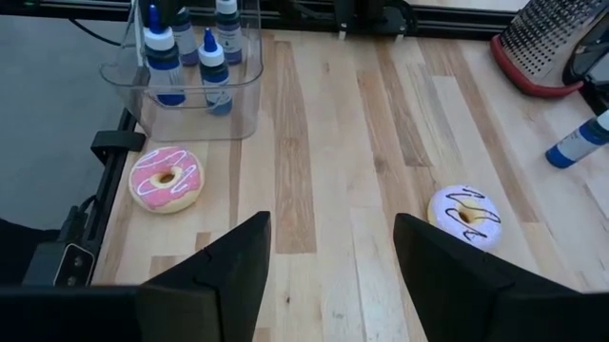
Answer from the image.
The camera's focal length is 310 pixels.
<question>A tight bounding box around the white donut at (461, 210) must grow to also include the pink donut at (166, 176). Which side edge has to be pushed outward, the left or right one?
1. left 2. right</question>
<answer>1</answer>
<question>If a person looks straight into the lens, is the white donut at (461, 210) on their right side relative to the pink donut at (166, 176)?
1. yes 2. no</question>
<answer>2</answer>
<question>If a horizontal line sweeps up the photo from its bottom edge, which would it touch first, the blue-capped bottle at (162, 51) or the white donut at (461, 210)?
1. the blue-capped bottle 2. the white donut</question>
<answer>2</answer>
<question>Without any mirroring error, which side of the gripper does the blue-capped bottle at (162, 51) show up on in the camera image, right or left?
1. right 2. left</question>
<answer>2</answer>
